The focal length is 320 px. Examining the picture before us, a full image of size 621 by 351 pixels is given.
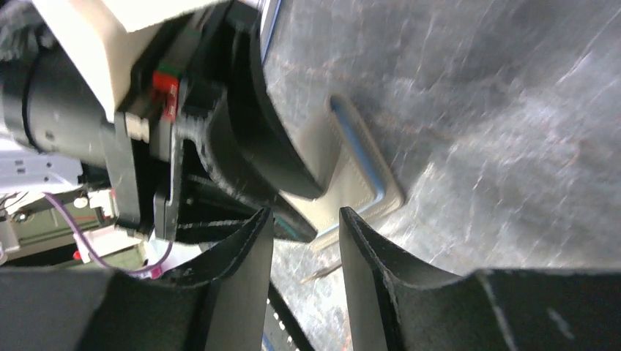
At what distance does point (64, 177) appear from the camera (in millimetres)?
422

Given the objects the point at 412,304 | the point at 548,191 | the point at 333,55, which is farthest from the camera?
the point at 333,55

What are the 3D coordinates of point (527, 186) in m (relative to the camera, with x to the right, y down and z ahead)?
(0.093, 0.004, 0.133)

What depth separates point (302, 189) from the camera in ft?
0.657

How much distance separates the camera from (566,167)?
0.121 meters

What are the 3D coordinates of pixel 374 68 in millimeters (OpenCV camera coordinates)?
(38, -62, 181)

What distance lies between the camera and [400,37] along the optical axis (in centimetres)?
16.5

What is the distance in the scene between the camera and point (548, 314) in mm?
31

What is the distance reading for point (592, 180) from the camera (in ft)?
0.381

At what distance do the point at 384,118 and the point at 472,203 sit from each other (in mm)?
66

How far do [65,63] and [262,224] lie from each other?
3.63 inches

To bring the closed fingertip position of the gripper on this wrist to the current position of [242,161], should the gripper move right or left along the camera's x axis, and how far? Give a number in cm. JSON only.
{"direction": "left", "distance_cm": 2.7}

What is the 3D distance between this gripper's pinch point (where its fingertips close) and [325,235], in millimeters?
91

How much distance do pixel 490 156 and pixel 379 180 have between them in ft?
0.213

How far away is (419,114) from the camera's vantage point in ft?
0.541

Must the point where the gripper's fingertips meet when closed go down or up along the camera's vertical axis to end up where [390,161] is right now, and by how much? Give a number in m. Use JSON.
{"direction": "up", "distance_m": 0.026}

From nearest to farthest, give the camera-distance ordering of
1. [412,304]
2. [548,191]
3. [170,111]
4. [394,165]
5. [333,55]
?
1. [412,304]
2. [170,111]
3. [548,191]
4. [394,165]
5. [333,55]

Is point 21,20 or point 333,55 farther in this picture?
point 333,55

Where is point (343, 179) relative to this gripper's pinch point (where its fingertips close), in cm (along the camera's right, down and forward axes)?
(2.4, -1.5, 5.5)

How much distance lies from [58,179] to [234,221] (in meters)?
0.386

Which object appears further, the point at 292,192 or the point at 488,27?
the point at 292,192

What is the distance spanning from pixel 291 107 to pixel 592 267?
0.658 feet

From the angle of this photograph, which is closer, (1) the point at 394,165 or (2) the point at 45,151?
(2) the point at 45,151

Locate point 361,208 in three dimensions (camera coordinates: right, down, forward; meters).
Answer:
(0.033, 0.020, 0.200)

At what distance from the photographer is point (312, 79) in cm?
22.5

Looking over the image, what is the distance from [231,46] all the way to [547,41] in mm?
123

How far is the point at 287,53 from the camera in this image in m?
0.241
